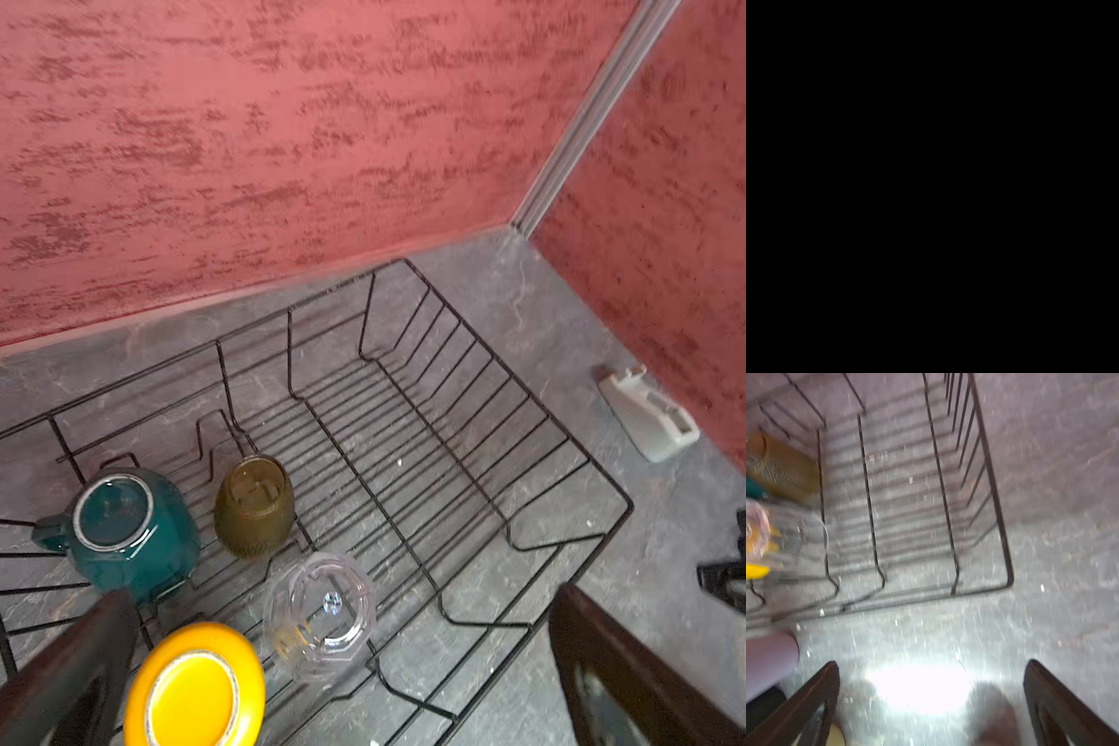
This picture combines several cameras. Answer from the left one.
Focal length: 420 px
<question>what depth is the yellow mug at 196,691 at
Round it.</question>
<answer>Approximately 10 inches.</answer>
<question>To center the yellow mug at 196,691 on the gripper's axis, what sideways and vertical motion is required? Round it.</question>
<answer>The move is 3 inches left and 7 inches down.</answer>
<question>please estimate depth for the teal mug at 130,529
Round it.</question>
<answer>Around 10 inches.</answer>
